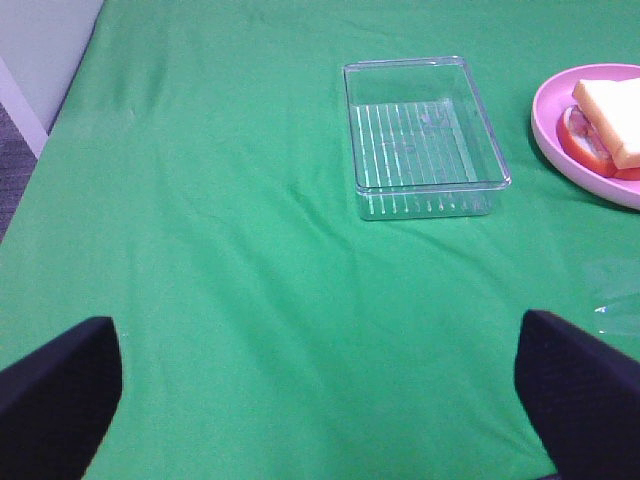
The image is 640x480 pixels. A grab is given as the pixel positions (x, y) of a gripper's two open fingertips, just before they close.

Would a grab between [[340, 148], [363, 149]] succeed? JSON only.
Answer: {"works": true}

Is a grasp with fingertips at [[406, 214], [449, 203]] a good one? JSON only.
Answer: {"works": false, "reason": "too_narrow"}

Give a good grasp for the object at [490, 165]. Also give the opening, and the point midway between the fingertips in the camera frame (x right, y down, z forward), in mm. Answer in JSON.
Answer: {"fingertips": [[451, 130], [495, 127]], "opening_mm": 46, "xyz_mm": [160, -92, 509]}

